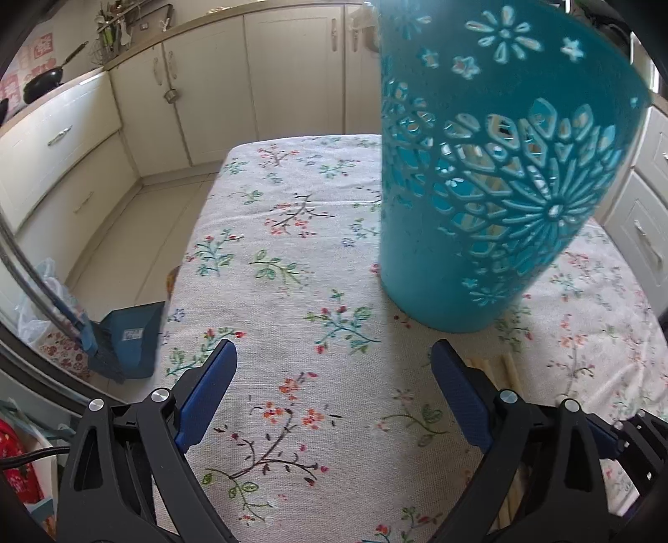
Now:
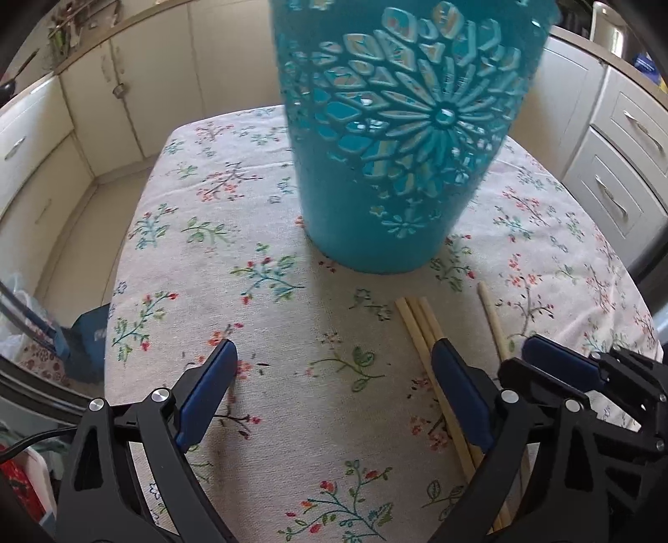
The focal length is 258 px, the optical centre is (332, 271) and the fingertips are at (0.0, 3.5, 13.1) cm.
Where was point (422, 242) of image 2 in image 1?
[495, 307]
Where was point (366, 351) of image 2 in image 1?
[435, 408]
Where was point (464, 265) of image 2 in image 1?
[524, 326]
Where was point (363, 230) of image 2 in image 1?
[448, 295]
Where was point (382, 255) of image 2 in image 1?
[459, 317]
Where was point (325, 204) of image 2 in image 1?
[416, 266]
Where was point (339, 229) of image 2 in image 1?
[424, 290]
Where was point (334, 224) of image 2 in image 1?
[419, 285]
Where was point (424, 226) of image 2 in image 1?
[504, 296]
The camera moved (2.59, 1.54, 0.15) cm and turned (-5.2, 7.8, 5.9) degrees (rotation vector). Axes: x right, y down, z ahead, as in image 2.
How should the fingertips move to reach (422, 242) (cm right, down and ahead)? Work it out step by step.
Same point in image 1: (495, 307)
Lens distortion: too large to triangulate
Depth ≈ 12.5 cm
Right of the camera ≈ 4.6 cm
Down from the camera ≈ -1.5 cm
From the fingertips = (right, down, depth) − fingertips = (4.6, -1.5, 12.5) − (0.0, 3.5, 13.1) = (4.6, -5.0, -0.6) cm
Between the fingers? no
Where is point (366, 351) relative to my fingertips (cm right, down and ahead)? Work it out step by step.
Same point in image 1: (435, 408)
Lens distortion: too large to triangulate
Depth ≈ 12.1 cm
Right of the camera ≈ 1.7 cm
Down from the camera ≈ 3.9 cm
From the fingertips = (right, down, depth) − fingertips = (1.7, 3.9, 12.1) − (0.0, 3.5, 13.1) = (1.7, 0.4, -1.0) cm
Between the fingers? yes
